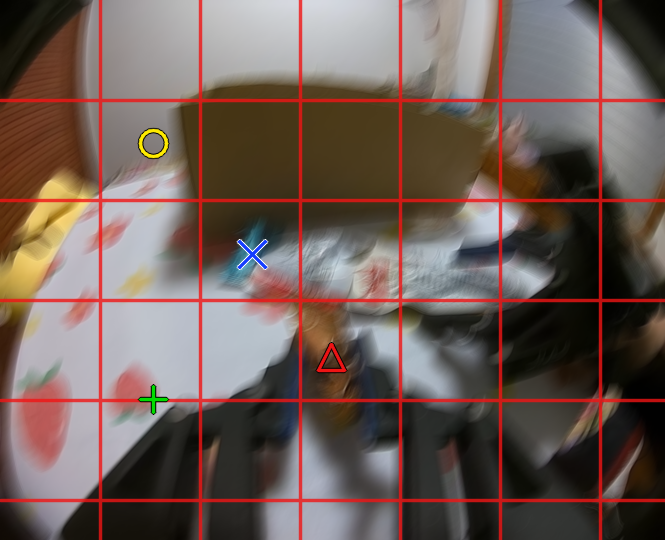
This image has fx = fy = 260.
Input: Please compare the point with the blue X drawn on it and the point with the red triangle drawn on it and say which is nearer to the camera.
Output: the point with the red triangle drawn on it
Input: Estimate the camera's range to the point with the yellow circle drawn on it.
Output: approx. 143.1cm
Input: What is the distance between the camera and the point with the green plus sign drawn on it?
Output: approx. 10.7cm
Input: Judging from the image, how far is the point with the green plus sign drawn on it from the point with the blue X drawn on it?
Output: approx. 12.2cm
